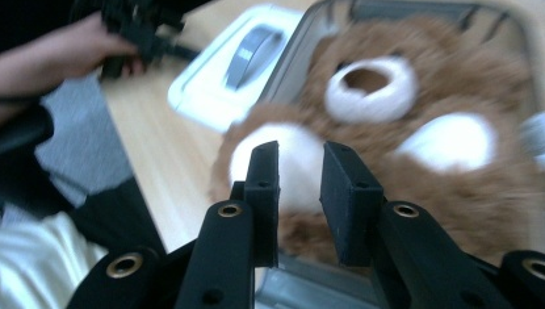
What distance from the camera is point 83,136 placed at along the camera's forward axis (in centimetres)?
122.0

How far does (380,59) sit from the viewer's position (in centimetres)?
21.4

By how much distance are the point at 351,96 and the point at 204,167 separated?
189mm

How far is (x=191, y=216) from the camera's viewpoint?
0.295m

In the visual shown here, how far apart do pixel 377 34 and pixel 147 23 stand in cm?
33.0

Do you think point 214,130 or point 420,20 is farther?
point 214,130

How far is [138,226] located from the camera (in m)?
0.334

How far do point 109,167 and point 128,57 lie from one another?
0.832 m

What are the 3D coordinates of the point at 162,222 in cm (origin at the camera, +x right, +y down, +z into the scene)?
(-11.4, 7.1, 29.5)

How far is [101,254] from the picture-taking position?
0.991ft

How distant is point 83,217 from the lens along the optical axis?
349 millimetres

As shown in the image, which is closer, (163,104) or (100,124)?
(163,104)

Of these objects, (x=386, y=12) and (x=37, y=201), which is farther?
(x=37, y=201)

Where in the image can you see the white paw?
(294,157)

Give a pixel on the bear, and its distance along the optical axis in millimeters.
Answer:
[382, 140], 199 millimeters

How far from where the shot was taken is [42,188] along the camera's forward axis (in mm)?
475

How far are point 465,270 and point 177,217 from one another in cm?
28.1

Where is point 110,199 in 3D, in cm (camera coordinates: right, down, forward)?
(-20.6, 5.7, 36.2)

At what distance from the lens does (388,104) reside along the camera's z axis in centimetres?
19.8
